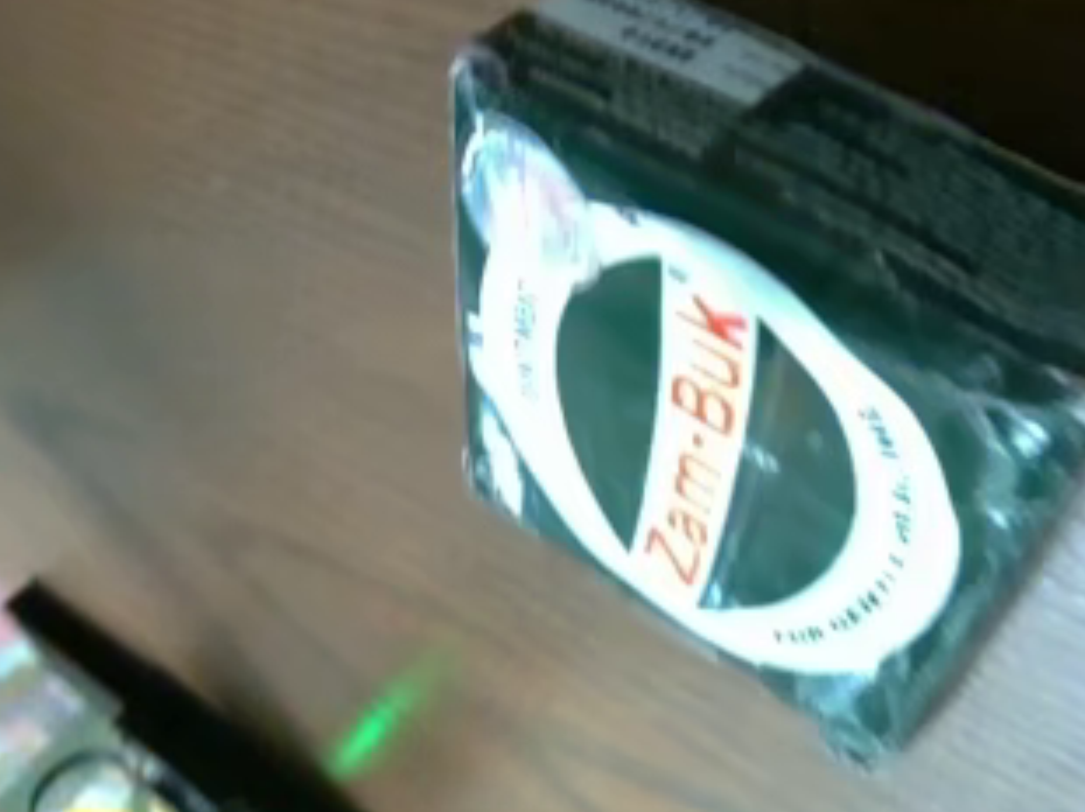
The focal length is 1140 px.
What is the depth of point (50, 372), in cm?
31.1
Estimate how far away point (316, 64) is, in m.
0.147
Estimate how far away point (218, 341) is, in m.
0.225
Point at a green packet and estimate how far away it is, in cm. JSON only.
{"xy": [817, 320], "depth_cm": 8.4}
